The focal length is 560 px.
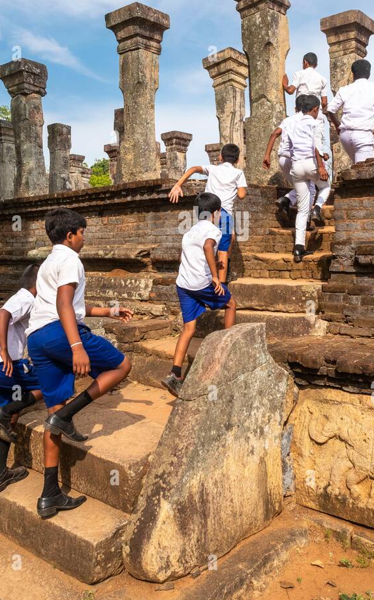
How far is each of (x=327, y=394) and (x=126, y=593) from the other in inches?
69.7

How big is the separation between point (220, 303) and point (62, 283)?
1.62m

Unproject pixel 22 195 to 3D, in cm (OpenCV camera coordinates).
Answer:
(-289, -185, 988)

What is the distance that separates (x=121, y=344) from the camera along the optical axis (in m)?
5.32

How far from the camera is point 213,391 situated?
3.22m

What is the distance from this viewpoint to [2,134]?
13.7 metres

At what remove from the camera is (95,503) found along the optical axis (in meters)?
3.42

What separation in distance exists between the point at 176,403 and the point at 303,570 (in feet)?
4.29

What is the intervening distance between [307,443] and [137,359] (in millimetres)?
1783

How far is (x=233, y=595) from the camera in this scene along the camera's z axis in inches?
121

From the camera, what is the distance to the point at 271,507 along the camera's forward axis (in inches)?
148

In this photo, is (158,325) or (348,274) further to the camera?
(158,325)

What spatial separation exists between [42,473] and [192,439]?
1.32 m

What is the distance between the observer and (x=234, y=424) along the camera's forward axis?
134 inches

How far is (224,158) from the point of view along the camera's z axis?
5.37m

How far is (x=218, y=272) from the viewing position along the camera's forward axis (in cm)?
464

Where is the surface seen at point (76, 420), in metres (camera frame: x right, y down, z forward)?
(-0.77, 0.84, 4.04)

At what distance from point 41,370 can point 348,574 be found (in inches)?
87.6

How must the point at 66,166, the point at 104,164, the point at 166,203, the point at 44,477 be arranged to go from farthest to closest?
1. the point at 104,164
2. the point at 66,166
3. the point at 166,203
4. the point at 44,477

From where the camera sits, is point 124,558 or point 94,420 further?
point 94,420

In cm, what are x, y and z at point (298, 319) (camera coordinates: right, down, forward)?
(89, 16, 446)

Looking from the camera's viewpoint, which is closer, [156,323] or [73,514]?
[73,514]

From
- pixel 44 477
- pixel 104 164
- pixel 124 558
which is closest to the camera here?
pixel 124 558
